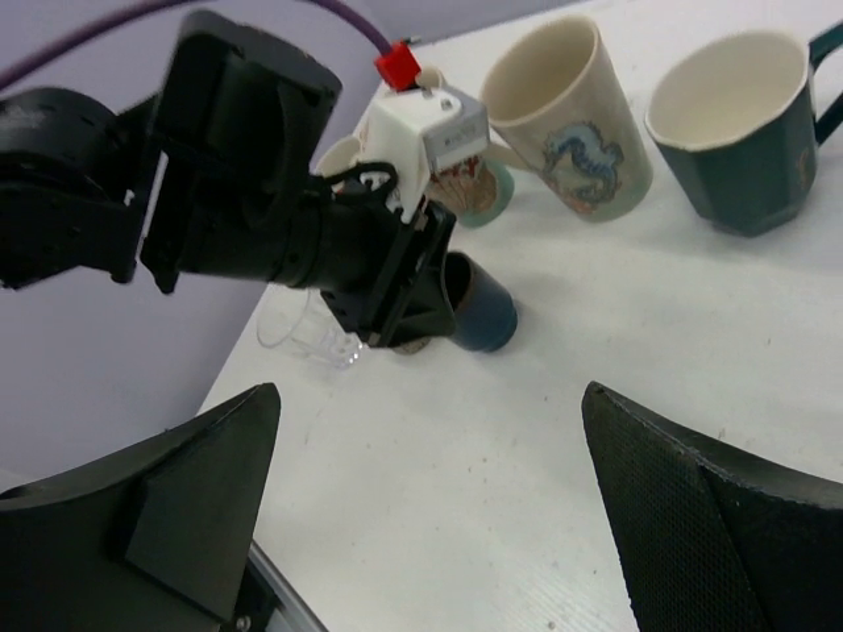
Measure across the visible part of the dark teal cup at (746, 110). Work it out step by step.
Real size ≈ 12.2 cm
Edge pixels: (740, 33), (758, 233)
Size in pixels = sqrt((758 - 740)^2 + (233 - 33)^2) = 201 px
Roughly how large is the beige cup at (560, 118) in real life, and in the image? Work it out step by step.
Real size ≈ 15.1 cm
Edge pixels: (527, 35), (601, 218)
Size in pixels = sqrt((601 - 527)^2 + (218 - 35)^2) = 197 px
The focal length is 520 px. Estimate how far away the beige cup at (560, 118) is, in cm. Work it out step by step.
Distance = focal length * real size / size in pixels = 520 * 15.1 / 197 = 39.9 cm
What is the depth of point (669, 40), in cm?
47.6
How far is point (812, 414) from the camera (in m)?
0.29
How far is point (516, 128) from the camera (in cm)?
34.9
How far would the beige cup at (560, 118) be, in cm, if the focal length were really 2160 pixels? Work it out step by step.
Distance = focal length * real size / size in pixels = 2160 * 15.1 / 197 = 165.6 cm
